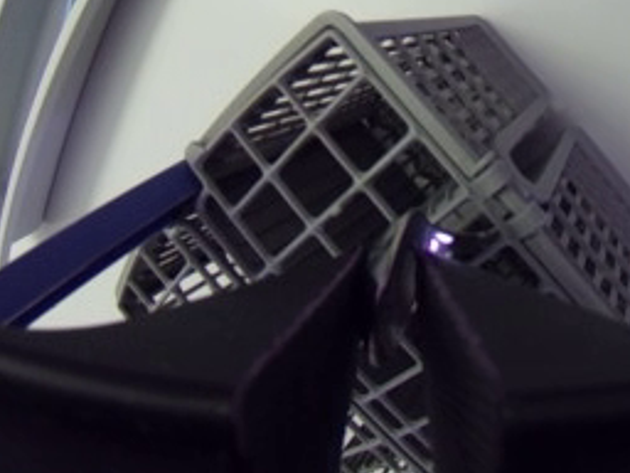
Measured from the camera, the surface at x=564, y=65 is 19.9 centimeters away.
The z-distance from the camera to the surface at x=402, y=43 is 13.9 centimeters.
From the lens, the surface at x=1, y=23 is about 33.4 centimeters away.
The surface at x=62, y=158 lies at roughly 41.4 centimeters from the camera.
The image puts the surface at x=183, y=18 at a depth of 29.4 centimeters.
